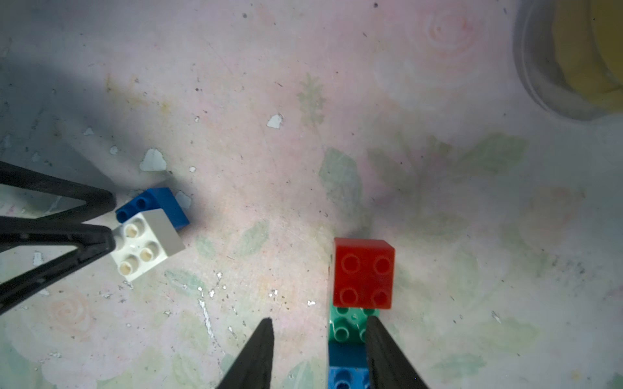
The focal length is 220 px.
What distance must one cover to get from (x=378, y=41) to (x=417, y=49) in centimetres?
2.9

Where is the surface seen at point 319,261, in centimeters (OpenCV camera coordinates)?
(0.5, 4.6, 17.7)

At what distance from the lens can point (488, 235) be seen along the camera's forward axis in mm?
173

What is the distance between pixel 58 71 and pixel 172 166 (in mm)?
111

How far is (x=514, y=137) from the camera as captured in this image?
0.547ft

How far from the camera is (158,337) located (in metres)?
0.185

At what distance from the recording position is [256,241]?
0.581 ft

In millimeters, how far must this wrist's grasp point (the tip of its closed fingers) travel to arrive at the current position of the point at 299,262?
83

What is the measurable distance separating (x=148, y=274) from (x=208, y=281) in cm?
5.1

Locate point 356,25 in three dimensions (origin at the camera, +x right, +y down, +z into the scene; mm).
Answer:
(32, -121, 163)

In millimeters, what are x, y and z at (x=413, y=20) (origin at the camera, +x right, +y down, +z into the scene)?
(74, -124, 162)

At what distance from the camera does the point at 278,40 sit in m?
0.165

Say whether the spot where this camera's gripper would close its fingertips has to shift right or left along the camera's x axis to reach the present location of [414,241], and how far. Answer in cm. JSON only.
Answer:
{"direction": "right", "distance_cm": 8.0}

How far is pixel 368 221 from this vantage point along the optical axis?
0.570 ft

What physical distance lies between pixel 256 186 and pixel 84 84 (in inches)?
6.06

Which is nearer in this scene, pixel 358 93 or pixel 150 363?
pixel 358 93

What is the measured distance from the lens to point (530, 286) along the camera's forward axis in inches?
6.90

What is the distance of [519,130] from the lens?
16.6cm

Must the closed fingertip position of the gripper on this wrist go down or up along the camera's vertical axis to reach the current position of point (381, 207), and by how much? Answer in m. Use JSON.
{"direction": "up", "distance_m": 0.045}

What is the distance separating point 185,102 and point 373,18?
0.155 metres

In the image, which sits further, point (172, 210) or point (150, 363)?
point (150, 363)

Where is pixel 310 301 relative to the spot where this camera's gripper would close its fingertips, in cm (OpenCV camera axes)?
(-0.3, 2.7, 8.5)

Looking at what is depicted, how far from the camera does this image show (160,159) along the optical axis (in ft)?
0.571

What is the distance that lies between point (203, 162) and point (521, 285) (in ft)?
0.885
